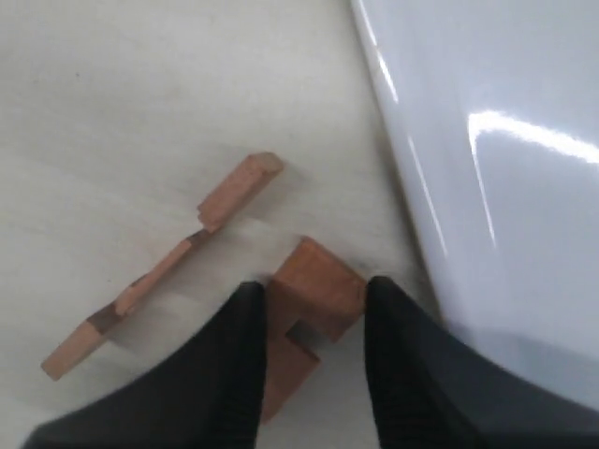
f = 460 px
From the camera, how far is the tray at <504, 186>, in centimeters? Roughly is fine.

approximately 12 cm

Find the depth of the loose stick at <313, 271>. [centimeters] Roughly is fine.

approximately 12 cm

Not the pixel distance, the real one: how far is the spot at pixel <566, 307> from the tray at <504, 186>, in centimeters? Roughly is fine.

approximately 4 cm

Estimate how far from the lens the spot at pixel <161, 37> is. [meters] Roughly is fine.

approximately 0.12 m

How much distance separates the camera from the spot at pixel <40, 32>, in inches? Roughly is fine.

approximately 5 in

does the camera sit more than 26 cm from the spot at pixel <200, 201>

no

